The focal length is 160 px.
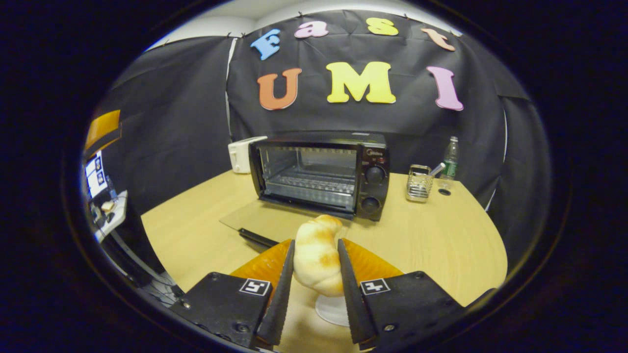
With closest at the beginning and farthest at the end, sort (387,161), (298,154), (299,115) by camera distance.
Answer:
1. (387,161)
2. (298,154)
3. (299,115)

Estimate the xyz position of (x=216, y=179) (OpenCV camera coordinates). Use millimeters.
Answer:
(-458, -4, 620)

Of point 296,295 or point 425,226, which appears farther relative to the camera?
point 425,226

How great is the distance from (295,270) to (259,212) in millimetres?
297

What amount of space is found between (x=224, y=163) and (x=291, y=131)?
19.58 inches

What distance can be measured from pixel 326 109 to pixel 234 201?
2.210 feet

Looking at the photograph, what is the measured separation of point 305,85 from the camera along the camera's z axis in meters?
0.732

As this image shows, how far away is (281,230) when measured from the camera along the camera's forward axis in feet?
1.046

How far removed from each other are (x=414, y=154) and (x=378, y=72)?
0.524 meters

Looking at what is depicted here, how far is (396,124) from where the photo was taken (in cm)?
65.3

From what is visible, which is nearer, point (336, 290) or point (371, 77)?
point (336, 290)

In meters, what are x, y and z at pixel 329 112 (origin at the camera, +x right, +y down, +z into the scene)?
(0.078, -0.407, 0.761)

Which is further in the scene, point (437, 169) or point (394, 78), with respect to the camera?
point (394, 78)

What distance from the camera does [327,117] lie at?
0.776m

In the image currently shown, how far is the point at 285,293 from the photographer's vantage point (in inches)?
2.68

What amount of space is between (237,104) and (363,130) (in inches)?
34.80

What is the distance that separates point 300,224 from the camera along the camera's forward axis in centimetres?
33.5

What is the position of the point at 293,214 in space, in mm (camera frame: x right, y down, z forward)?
(-54, 96, 372)

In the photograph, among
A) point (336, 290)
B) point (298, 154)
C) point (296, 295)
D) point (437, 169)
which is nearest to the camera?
point (336, 290)

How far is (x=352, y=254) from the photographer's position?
0.114 m

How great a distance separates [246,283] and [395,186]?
0.558 m

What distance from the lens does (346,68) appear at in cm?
62.2

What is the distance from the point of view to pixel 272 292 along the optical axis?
62 mm
